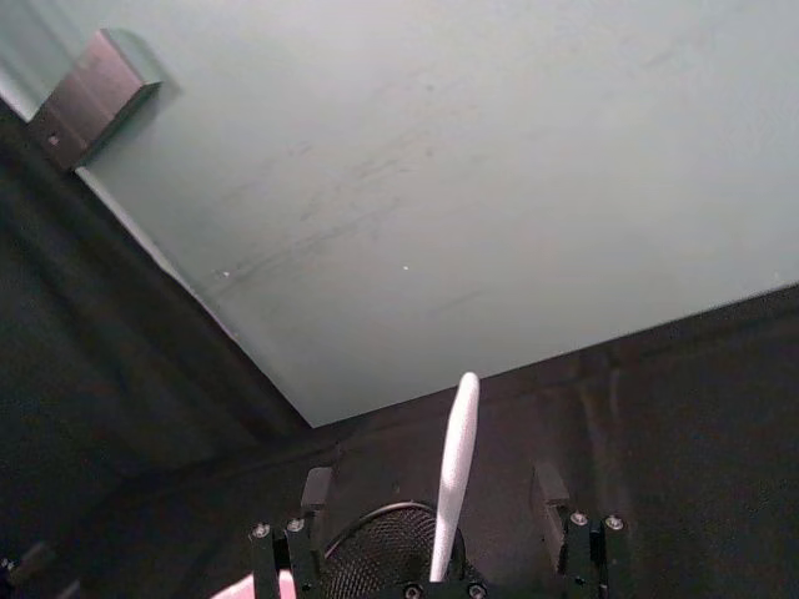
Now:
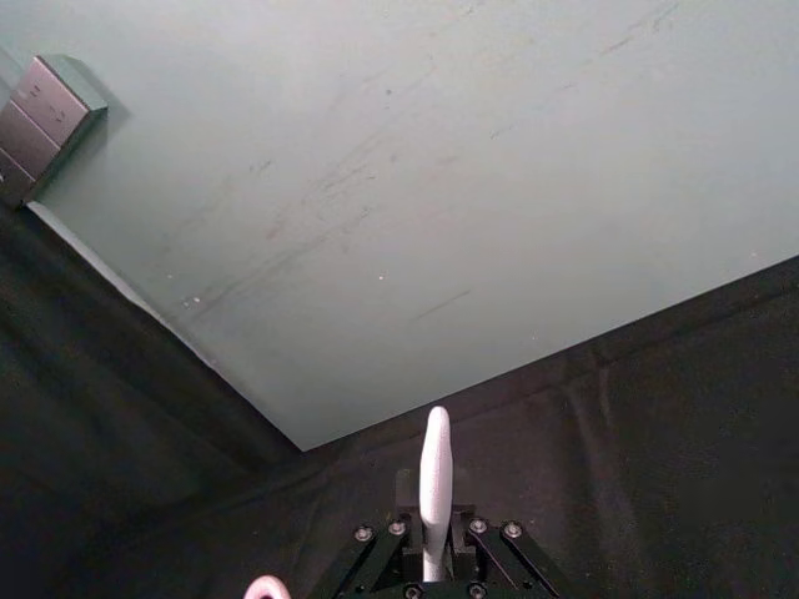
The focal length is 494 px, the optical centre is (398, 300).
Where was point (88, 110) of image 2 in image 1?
[142, 84]
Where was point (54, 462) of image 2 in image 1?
[82, 415]
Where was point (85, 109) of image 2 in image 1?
[139, 82]
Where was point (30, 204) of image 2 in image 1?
[79, 169]
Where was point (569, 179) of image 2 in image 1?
[600, 186]
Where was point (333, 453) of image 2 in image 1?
[349, 429]
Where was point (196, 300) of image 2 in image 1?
[226, 274]
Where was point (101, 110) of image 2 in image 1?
[154, 85]
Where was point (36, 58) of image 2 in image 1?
[99, 31]
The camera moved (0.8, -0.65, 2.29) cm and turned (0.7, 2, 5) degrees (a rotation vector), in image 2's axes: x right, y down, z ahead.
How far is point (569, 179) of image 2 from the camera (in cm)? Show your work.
Match in image 1: (600, 186)
Lens distortion: small
With the camera's turn undone = (600, 186) rotated by (-0.7, -2, -5) degrees = (569, 178)
Disparity in y = 178 − 179 = -1 px, too small to triangulate
Depth ≈ 64.1 cm
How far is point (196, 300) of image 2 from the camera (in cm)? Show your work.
Match in image 1: (226, 274)
Lens distortion: small
With the camera's turn undone = (226, 274) rotated by (-0.7, -2, -5) degrees = (205, 296)
Disparity in x = 205 − 196 = 9 px, too small to triangulate
Depth ≈ 88.4 cm
